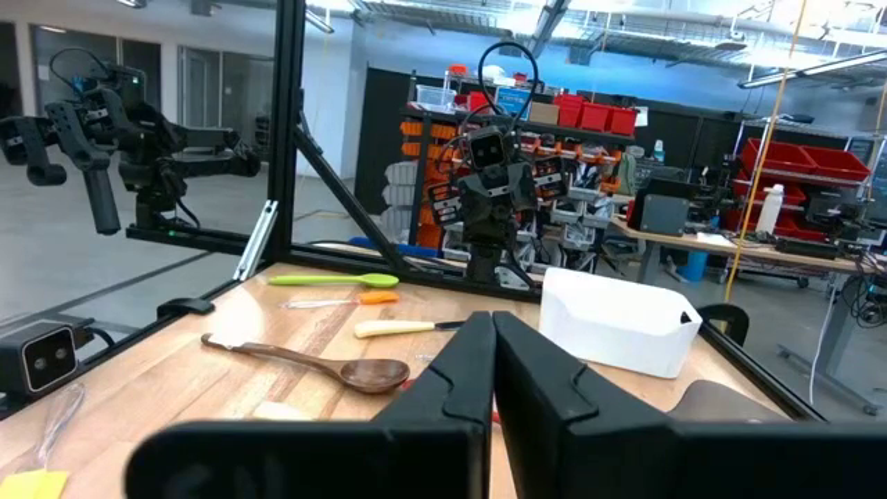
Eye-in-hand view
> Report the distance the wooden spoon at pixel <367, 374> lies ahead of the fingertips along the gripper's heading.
approximately 28.0 cm
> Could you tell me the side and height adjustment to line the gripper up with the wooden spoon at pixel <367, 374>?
9.0 cm left, then 21.6 cm down
